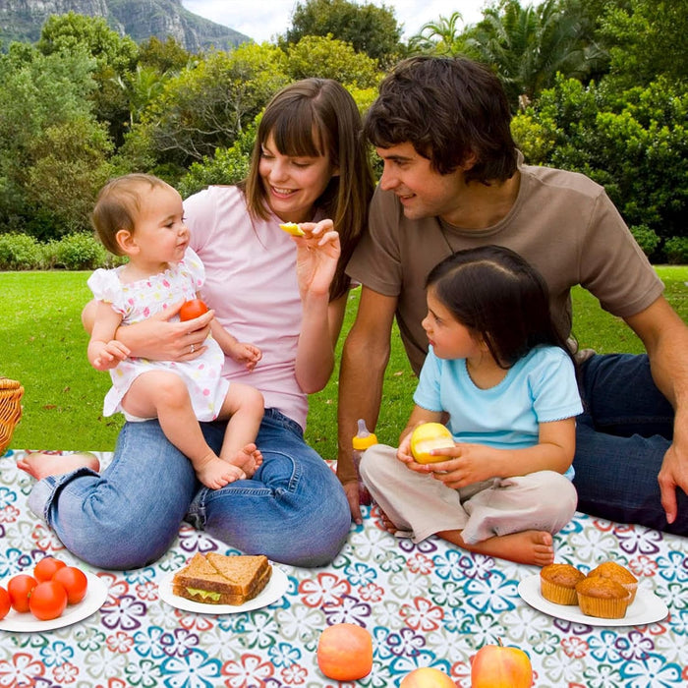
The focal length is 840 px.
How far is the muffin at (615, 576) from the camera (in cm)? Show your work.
Edges: (590, 570), (634, 598)
Real size ≈ 17.4 cm
Size in the image = √((634 - 590)² + (598 - 570)²) = 52 px
Distance = focal length × real size / size in the image = 840 × 17.4 / 52 = 281.1 cm
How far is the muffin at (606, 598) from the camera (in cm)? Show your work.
Edges: (577, 598), (630, 598)
Real size ≈ 16.8 cm
Size in the image = 630 - 577 = 53 px
Distance = focal length × real size / size in the image = 840 × 16.8 / 53 = 266.3 cm
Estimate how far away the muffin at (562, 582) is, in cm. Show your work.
Edges: (539, 576), (584, 576)
Real size ≈ 15.0 cm
Size in the image = 584 - 539 = 45 px
Distance = focal length × real size / size in the image = 840 × 15.0 / 45 = 280.0 cm
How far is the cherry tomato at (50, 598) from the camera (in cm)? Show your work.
Edges: (48, 581), (48, 620)
Real size ≈ 12.2 cm
Size in the image = 620 - 581 = 39 px
Distance = focal length × real size / size in the image = 840 × 12.2 / 39 = 262.8 cm
